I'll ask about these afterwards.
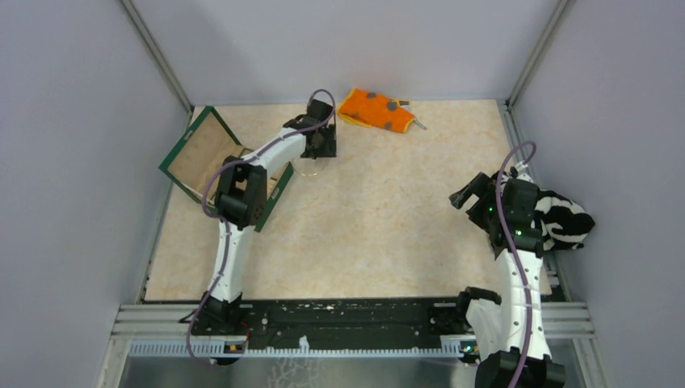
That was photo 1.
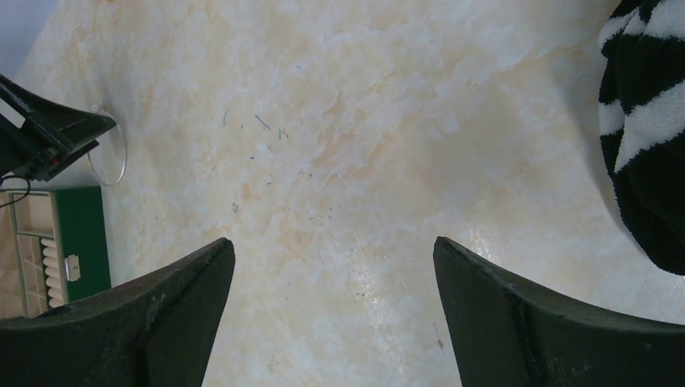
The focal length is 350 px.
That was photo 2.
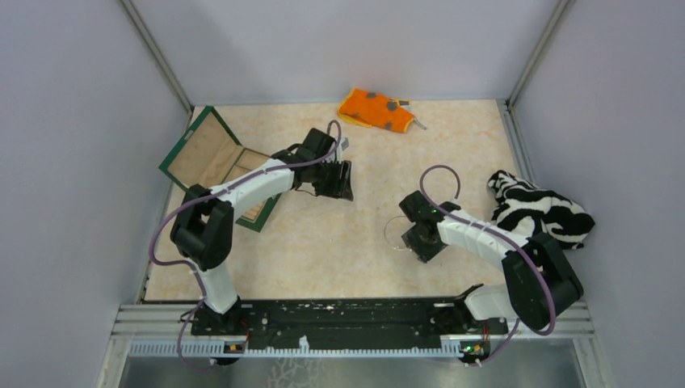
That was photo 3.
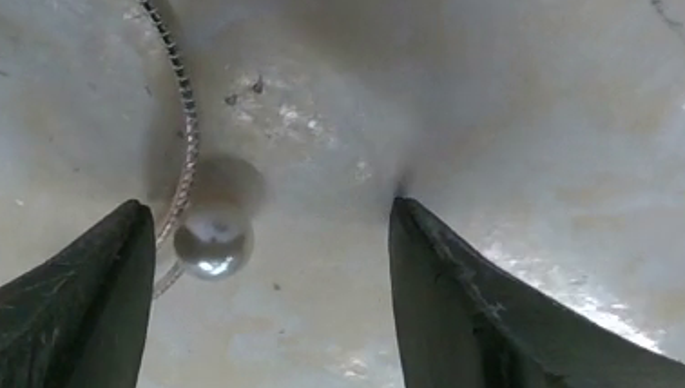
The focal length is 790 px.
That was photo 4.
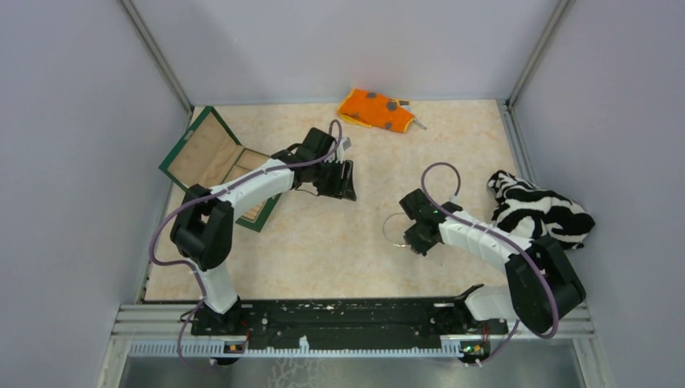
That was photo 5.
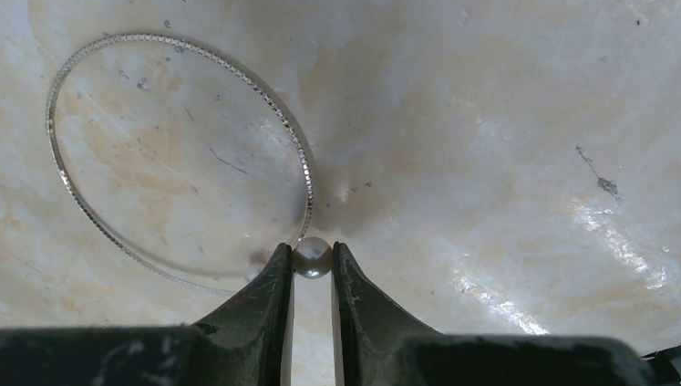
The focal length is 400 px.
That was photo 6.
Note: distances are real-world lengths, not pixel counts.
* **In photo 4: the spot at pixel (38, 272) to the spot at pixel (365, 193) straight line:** 6.6 centimetres.
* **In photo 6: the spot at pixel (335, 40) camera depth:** 11.4 centimetres.
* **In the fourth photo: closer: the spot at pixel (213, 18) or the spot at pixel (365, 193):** The spot at pixel (213, 18).
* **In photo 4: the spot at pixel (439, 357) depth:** 10.2 centimetres.
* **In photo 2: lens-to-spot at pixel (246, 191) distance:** 37.4 centimetres.
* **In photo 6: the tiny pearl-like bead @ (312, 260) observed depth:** 14.2 centimetres.
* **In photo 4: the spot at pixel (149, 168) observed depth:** 14.8 centimetres.
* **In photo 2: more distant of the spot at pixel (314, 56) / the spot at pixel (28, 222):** The spot at pixel (28, 222).
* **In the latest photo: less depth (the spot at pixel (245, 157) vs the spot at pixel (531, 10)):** The spot at pixel (531, 10).
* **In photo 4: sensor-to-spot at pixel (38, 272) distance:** 10.2 centimetres.
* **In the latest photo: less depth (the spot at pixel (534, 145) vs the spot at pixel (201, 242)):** The spot at pixel (534, 145).
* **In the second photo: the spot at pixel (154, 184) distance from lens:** 46.0 centimetres.
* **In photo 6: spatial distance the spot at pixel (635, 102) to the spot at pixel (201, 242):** 16.2 centimetres.
